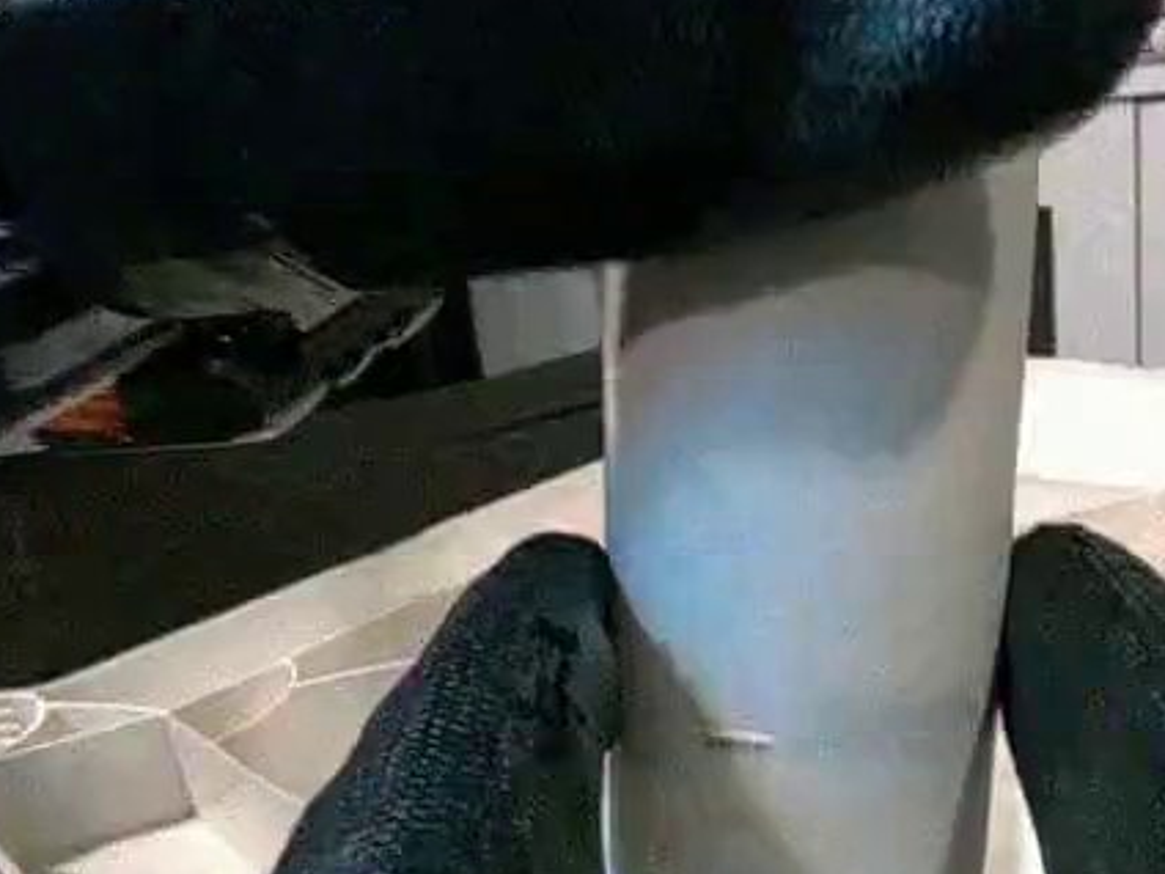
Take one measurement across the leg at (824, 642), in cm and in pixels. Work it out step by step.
True span ~ 3.4 cm
Edges: (622, 635), (996, 648)
Span in pixels = sqrt((996 - 622)**2 + (648 - 635)**2) = 374 px
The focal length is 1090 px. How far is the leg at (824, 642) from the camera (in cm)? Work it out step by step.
Depth = focal length * true span / span in pixels = 1090 * 3.4 / 374 = 9.9 cm
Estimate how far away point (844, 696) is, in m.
0.09
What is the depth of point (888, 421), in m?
0.09
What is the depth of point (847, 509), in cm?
8.9
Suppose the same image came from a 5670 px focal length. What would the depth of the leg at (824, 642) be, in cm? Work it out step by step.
Depth = focal length * true span / span in pixels = 5670 * 3.4 / 374 = 51.5 cm
